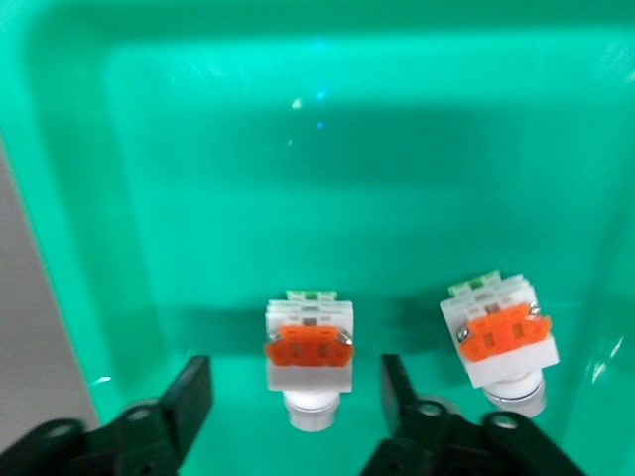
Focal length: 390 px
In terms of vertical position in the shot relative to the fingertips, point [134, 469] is further down.
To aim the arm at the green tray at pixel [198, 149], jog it 0.04m left and 0.10m up.
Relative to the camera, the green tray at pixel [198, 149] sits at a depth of 0.15m.
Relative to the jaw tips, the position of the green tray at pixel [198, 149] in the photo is higher.
